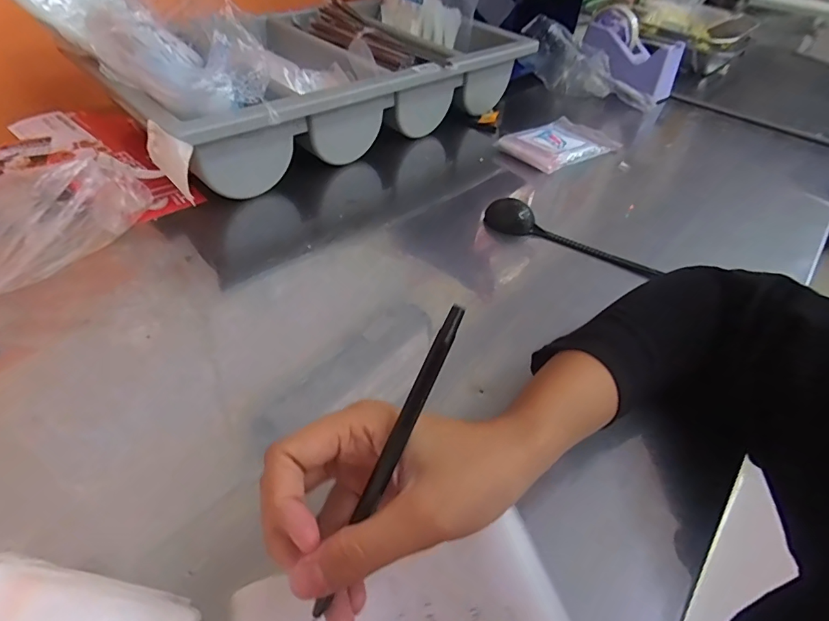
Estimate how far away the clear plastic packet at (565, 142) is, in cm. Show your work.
Edges: (495, 143), (621, 146)
Real size: about 16.1 cm
Size in the image = sqrt((621 - 495)^2 + (146 - 143)^2) = 126 px
Focal length: about 460 px
Depth = focal length * real size / size in the image = 460 * 16.1 / 126 = 58.8 cm
